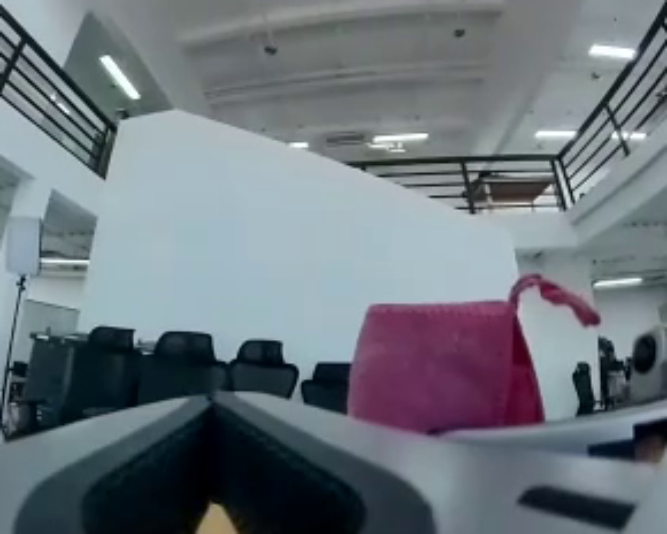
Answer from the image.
Looking through the camera, point (x=433, y=252) is about 2.92 meters away.
Of point (x=263, y=49) and point (x=332, y=90), the shallower in depth is point (x=263, y=49).
When point (x=362, y=123) and point (x=258, y=70) are compared by camera distance, the farther is point (x=362, y=123).
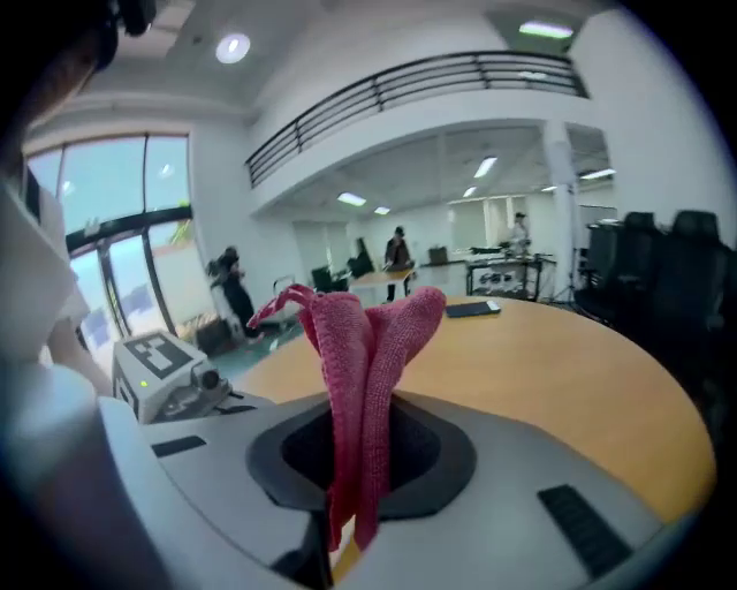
Looking through the camera, the phone at pixel (x=471, y=307) is about 0.50 meters away.
Of the cloth at pixel (x=365, y=357) and point (x=293, y=332), the shallower in depth is the cloth at pixel (x=365, y=357).
When point (x=314, y=314) and point (x=432, y=251) are compared by camera distance, the farther is point (x=432, y=251).
